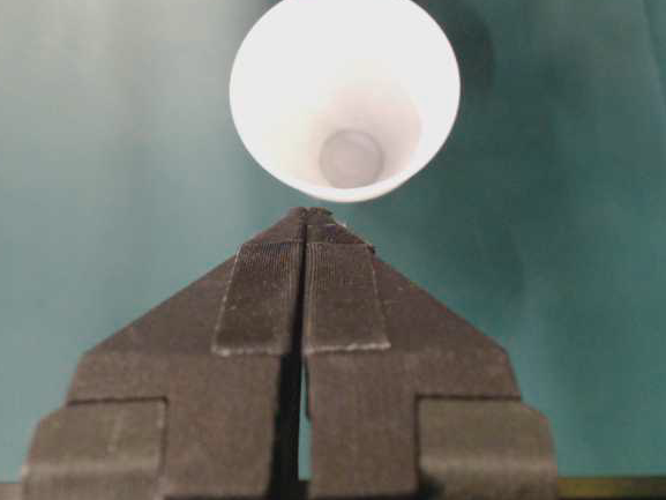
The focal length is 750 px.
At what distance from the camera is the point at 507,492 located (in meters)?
0.077

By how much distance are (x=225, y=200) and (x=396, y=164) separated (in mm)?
77

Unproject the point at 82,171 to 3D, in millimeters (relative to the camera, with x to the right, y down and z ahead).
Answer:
(-113, -35, 338)

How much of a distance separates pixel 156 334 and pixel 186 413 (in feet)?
0.049

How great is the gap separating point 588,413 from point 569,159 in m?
0.109

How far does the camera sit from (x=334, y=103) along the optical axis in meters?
0.322

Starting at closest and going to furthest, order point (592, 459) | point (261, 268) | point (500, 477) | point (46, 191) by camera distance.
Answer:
point (500, 477), point (261, 268), point (592, 459), point (46, 191)

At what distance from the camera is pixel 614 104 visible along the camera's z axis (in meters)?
0.334

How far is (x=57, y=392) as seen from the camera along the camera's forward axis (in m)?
0.317

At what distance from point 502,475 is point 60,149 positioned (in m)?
0.306

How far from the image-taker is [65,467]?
0.078 m

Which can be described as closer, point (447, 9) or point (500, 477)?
point (500, 477)

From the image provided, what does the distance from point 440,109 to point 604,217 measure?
0.099 meters

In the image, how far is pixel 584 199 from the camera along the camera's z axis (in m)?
0.325

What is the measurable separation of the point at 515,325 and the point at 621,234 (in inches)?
2.39

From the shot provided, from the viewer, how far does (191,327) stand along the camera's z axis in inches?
3.79

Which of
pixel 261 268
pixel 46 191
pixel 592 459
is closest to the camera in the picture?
pixel 261 268

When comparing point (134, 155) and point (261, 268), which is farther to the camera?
point (134, 155)

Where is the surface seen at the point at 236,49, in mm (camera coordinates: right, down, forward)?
(-45, -93, 348)

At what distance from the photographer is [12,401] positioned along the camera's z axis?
0.317m

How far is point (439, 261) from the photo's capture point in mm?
322

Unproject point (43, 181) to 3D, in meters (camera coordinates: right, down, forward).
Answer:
(-0.130, -0.031, 0.338)
